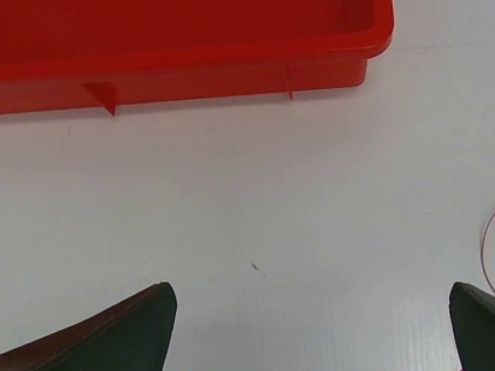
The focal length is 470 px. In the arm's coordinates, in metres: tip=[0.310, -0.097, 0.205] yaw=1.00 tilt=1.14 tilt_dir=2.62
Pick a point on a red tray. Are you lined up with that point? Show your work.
Red tray: pixel (41, 27)
Spot straight below the gripper: (323, 333)
Gap right in the picture ≈ -0.248 m
Gap up in the picture ≈ 0.269 m
Picture right, in the arm's axes = (cos(yaw), sin(yaw)) = (cos(1.00), sin(1.00)) = (0.540, 0.841)
Picture up, in the arm's axes = (-sin(yaw), cos(yaw)) = (-0.841, 0.540)
Move = gap right · picture right + gap up · picture up = -0.248 · (0.540, 0.841) + 0.269 · (-0.841, 0.540) = (-0.360, -0.063) m
New position = tip + move = (0.310, -0.097) + (-0.360, -0.063) = (-0.050, -0.160) m
Length of the move = √((-0.360)² + (-0.063)²) = 0.365 m
Lined up (within 0.02 m)? 0.365 ≥ 0.02, so no
